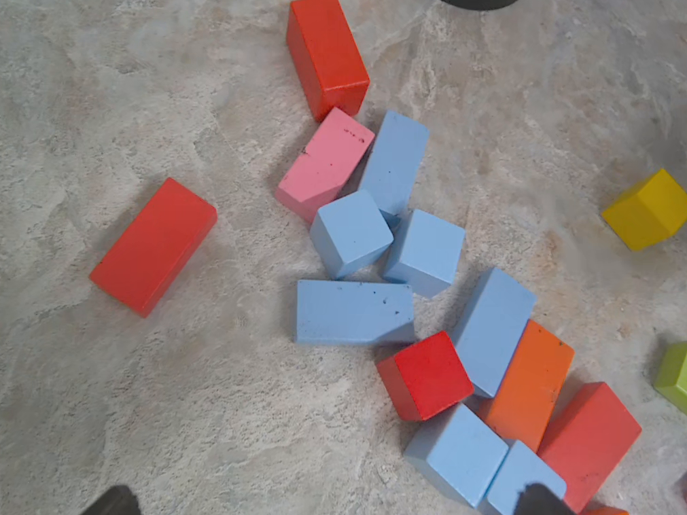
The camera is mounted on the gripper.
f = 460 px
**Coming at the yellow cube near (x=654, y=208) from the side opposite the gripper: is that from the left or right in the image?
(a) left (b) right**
b

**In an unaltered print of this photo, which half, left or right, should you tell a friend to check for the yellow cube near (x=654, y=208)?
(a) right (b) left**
a

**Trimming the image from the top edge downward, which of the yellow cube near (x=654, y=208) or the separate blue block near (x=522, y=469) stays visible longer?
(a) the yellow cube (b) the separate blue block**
b

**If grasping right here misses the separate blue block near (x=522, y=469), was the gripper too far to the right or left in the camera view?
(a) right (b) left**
b

